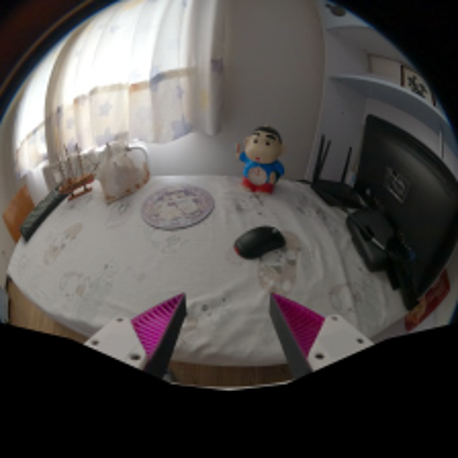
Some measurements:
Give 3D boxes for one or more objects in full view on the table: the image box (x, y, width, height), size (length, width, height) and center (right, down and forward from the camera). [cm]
1. black computer mouse: [235, 227, 51, 33]; [11.9, 5.4, 3.2]; [7.2, 3.1, 40.8] cm

